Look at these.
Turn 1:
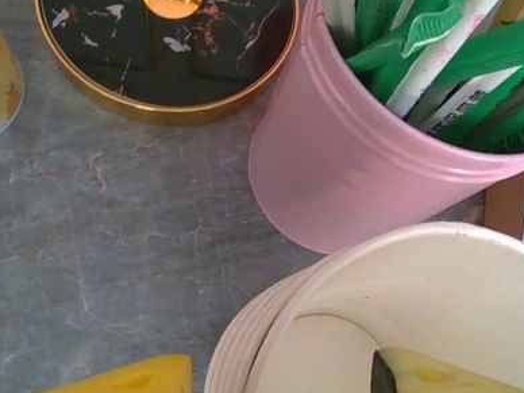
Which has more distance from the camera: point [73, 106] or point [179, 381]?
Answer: point [73, 106]
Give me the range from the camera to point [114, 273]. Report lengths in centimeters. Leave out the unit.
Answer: 28.5
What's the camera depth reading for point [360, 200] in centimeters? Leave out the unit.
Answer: 21.9
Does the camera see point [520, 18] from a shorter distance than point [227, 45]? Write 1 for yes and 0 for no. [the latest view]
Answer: 1
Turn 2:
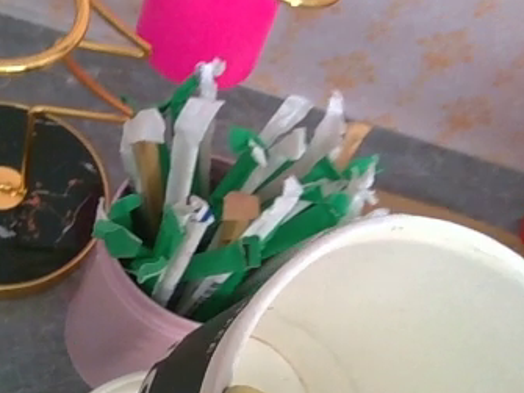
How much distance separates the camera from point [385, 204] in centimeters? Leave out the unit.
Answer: 54.3
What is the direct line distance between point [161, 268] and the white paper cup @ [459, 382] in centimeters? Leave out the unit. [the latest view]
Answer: 15.7
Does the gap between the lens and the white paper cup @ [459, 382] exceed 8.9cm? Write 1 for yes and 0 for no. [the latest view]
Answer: 1
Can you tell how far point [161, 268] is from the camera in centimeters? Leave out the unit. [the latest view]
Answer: 27.2
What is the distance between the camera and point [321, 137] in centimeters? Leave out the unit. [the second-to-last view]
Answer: 19.6
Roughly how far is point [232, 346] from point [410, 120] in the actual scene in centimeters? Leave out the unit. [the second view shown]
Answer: 60.4
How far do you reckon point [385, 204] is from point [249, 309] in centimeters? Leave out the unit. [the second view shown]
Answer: 45.9
